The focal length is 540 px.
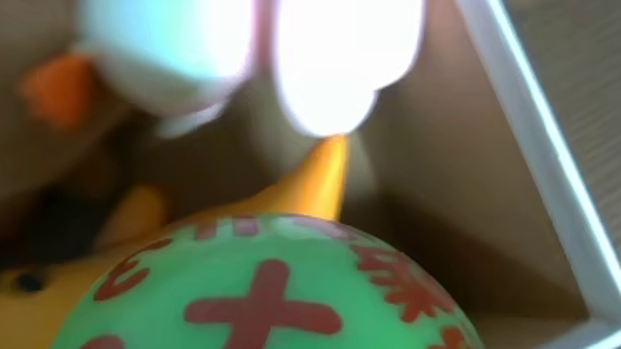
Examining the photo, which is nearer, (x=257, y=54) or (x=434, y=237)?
(x=257, y=54)

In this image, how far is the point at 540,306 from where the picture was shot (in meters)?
0.160

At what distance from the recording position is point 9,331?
125 millimetres

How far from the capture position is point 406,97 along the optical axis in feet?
0.606

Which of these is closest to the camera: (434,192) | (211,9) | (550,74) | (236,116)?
(211,9)

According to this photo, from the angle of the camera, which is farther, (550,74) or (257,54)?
(550,74)

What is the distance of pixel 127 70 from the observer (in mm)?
123

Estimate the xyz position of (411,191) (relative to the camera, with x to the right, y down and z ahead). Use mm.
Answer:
(37, 6, 207)

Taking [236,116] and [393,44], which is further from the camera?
[236,116]

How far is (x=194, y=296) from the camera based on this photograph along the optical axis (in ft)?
0.205

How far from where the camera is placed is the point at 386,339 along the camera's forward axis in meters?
0.062

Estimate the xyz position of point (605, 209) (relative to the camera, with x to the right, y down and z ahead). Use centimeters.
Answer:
(12.9, 1.6, 25.2)

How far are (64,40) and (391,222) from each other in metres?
0.143

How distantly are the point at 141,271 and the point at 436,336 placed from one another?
3.8 cm

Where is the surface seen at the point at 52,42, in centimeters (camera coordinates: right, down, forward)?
(-6.5, -3.3, 13.2)

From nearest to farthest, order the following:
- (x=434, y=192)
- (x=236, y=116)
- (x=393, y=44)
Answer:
(x=393, y=44) < (x=434, y=192) < (x=236, y=116)

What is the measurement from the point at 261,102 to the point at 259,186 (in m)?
0.034

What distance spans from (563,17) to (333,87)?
0.178 metres

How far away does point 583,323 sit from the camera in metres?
0.146

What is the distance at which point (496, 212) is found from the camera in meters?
0.164

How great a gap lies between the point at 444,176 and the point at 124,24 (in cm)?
11.1

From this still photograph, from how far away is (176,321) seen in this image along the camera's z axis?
0.196 feet

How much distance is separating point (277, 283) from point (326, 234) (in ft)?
0.043
